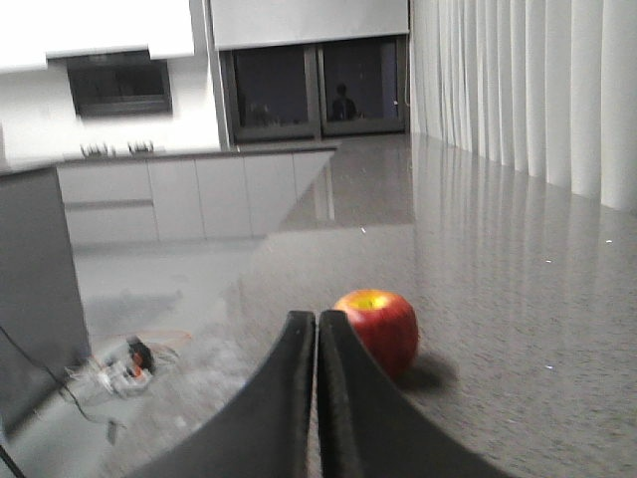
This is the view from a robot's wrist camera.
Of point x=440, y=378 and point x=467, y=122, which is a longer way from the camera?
point x=467, y=122
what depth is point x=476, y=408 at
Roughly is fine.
about 0.3m
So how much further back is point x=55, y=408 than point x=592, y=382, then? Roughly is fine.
about 1.6m
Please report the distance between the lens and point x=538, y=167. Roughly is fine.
about 1.4m
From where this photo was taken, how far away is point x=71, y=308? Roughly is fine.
about 2.2m
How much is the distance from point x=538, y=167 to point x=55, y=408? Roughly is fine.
about 2.0m
